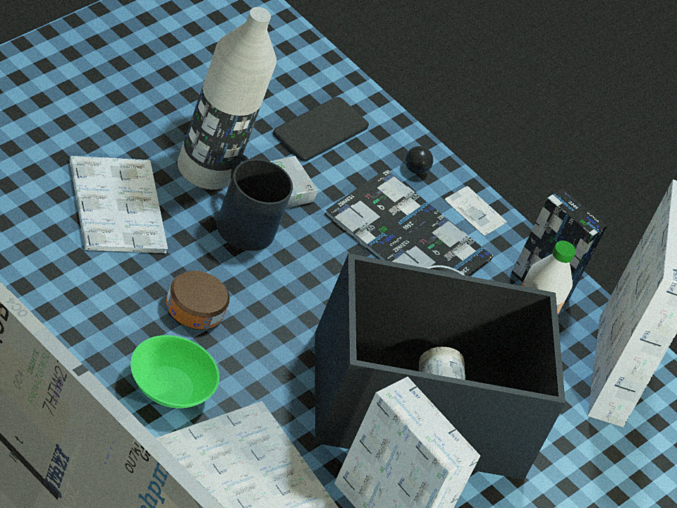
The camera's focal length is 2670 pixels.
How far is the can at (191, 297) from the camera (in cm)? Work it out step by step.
Physical size ≈ 8.4 cm
Endpoints: (168, 290), (226, 309)
Apparent size = √((226 - 168)² + (309 - 290)²) = 61 px
Depth = focal length × physical size / apparent size = 2670 × 8.4 / 61 = 367.7 cm
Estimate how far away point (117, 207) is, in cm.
380.6
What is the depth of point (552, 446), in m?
3.75
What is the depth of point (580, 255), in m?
3.85
